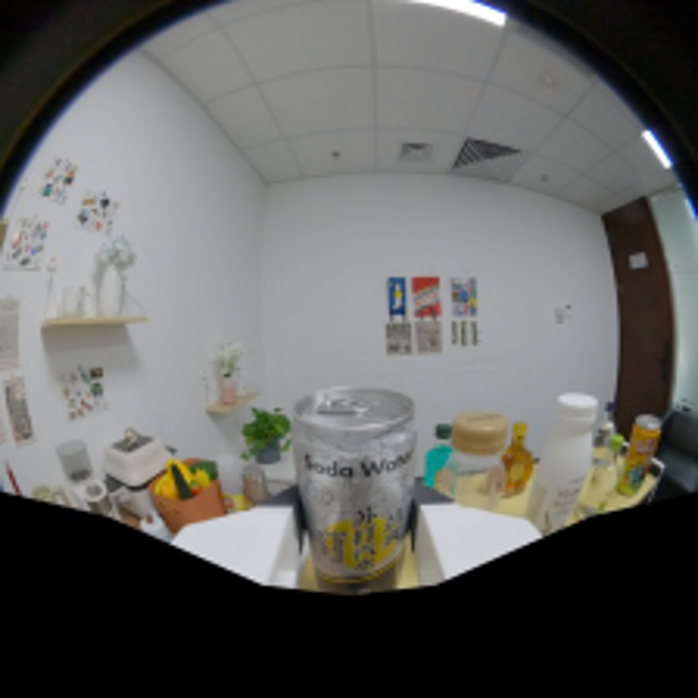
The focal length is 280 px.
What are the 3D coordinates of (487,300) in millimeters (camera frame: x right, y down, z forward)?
(1053, -383, 1862)

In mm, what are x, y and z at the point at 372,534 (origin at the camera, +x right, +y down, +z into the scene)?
(9, 70, 87)

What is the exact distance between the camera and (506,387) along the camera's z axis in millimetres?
1897

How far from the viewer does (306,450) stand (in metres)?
0.09

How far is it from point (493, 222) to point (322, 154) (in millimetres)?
1439

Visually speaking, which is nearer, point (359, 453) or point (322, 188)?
point (359, 453)

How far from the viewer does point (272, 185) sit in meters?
1.93

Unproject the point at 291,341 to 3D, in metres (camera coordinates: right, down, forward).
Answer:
(-0.433, -0.073, 2.009)

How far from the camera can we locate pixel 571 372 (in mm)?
1832

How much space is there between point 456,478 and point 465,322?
1929mm

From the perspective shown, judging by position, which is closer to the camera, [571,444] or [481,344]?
[571,444]

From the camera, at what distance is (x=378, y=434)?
8.4 centimetres

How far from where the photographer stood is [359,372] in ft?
6.50

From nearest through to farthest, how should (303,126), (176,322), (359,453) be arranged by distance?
(359,453) → (176,322) → (303,126)

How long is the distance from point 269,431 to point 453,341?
55.17 inches

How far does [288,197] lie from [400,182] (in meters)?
0.92

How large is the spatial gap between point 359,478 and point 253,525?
4.1 cm

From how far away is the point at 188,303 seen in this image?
1098 millimetres

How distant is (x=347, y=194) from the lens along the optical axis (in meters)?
1.90

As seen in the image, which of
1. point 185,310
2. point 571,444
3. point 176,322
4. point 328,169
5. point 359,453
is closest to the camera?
point 359,453

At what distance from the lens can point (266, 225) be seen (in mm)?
1962

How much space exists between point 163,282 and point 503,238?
7.537ft

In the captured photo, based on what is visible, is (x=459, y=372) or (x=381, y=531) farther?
(x=459, y=372)
